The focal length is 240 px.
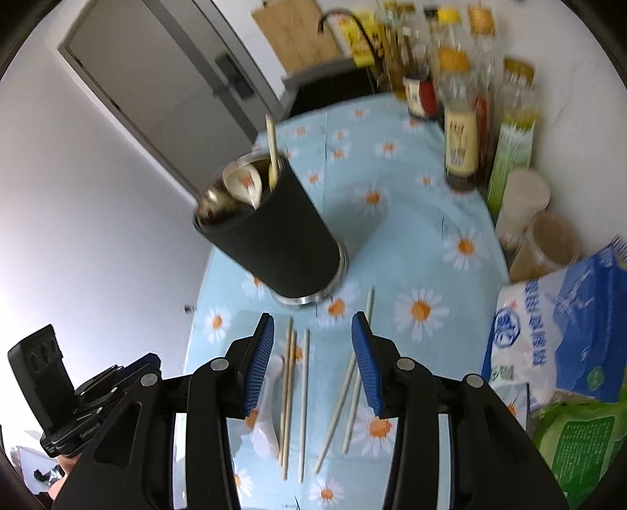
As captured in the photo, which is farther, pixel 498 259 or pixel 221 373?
pixel 498 259

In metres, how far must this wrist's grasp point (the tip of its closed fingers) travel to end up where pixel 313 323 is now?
0.17

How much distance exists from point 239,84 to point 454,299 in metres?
1.23

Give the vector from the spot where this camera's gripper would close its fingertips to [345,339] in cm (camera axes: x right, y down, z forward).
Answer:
(3.9, 5.5, 13.7)

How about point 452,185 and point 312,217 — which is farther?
point 452,185

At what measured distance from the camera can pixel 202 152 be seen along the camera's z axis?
4.217 ft

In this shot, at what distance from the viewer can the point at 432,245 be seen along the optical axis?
27.8 cm

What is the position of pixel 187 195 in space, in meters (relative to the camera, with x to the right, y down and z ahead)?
(-0.919, -0.479, 1.582)

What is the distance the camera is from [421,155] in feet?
1.18

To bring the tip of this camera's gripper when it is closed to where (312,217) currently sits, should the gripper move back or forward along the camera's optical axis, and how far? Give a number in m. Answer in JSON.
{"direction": "forward", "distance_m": 0.107}

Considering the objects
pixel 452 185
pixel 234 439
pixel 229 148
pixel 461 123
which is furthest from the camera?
pixel 229 148

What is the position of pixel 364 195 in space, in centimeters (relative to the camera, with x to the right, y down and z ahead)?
(8.4, -10.1, 36.4)

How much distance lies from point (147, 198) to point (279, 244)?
1543mm

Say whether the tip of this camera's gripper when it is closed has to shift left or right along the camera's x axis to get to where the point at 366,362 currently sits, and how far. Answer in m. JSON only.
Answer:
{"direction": "right", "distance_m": 0.021}

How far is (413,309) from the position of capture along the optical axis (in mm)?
251

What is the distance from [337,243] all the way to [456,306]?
0.553 feet

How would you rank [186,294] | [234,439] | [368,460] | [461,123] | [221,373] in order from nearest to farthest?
[221,373] → [368,460] → [461,123] → [234,439] → [186,294]

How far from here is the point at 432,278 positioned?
258 mm

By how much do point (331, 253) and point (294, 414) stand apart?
199mm

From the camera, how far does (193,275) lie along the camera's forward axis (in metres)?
1.64

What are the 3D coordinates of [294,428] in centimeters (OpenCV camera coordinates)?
(-1.9, 19.7, 23.1)

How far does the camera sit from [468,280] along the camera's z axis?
236 mm

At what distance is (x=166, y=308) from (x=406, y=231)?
5.099 feet

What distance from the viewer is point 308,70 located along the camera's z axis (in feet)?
2.68

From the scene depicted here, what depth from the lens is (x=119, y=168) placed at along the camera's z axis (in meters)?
1.06

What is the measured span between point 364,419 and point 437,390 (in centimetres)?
18.9

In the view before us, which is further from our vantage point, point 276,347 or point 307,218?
point 276,347
